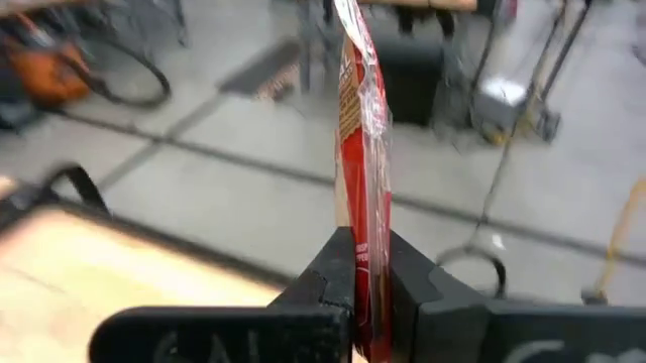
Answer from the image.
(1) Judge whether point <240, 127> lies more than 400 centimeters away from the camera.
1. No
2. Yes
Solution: 1. No
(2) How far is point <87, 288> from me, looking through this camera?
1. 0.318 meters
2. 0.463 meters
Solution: 2. 0.463 meters
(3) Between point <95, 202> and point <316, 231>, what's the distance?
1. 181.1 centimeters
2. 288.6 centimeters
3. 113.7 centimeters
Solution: 3. 113.7 centimeters
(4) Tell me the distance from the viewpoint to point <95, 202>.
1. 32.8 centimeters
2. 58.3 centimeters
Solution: 2. 58.3 centimeters
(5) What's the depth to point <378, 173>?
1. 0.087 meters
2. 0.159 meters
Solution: 1. 0.087 meters
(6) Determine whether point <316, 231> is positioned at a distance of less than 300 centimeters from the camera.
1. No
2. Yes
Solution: 2. Yes
